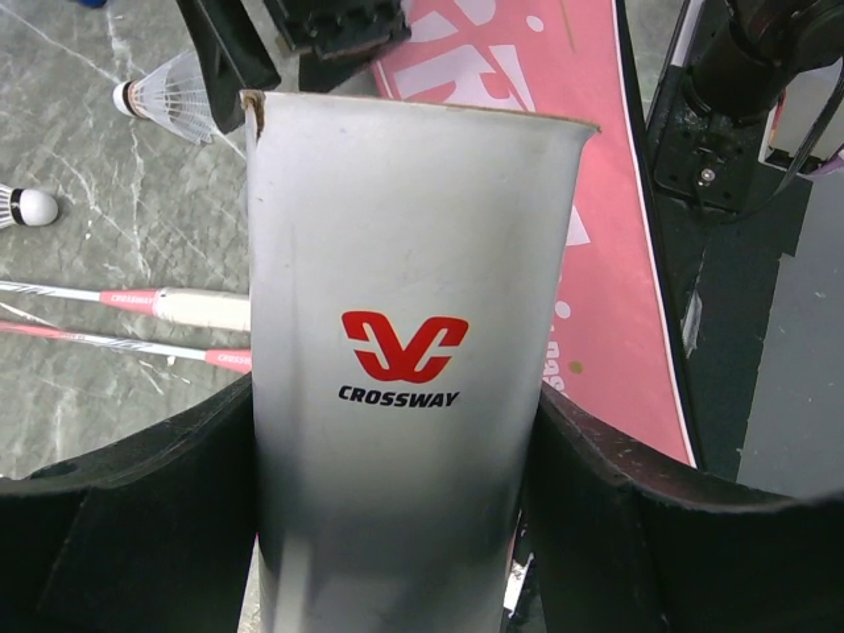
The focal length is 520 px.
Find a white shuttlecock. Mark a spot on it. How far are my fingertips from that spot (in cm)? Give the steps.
Where the fingertips would meet: pixel (399, 381), depth ≈ 14.9 cm
White shuttlecock: pixel (28, 207), depth ≈ 36.2 cm
Forward = object depth - fingertip depth = 36.2 - 14.9 = 21.3 cm
Right of the fingertips ≈ -27.2 cm
Down from the fingertips ≈ -9.7 cm
Total distance = sqrt(forward^2 + right^2 + down^2) = sqrt(21.3^2 + (-27.2)^2 + (-9.7)^2) = 35.9 cm
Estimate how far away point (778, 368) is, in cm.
34.2
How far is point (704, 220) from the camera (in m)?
0.373
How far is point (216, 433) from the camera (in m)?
0.097
